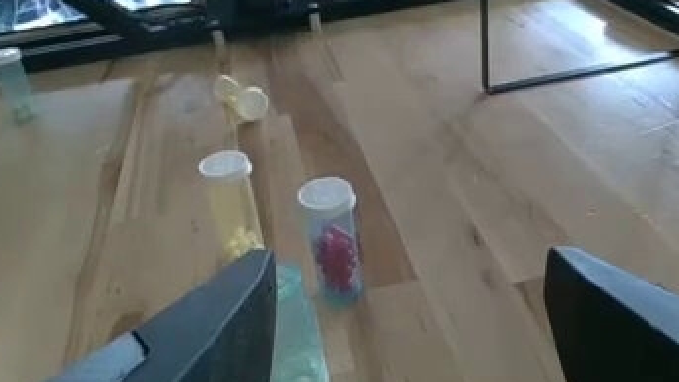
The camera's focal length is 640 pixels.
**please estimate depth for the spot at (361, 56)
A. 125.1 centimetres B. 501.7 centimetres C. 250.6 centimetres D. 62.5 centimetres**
D. 62.5 centimetres

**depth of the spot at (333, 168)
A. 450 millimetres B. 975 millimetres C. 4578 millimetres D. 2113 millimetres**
A. 450 millimetres

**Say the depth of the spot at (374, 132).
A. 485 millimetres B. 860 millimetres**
A. 485 millimetres

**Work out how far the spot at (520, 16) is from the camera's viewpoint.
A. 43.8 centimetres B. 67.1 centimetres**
B. 67.1 centimetres

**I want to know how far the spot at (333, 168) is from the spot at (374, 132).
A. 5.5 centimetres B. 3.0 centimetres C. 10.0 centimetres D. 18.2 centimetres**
A. 5.5 centimetres

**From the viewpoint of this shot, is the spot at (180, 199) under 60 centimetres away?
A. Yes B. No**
A. Yes

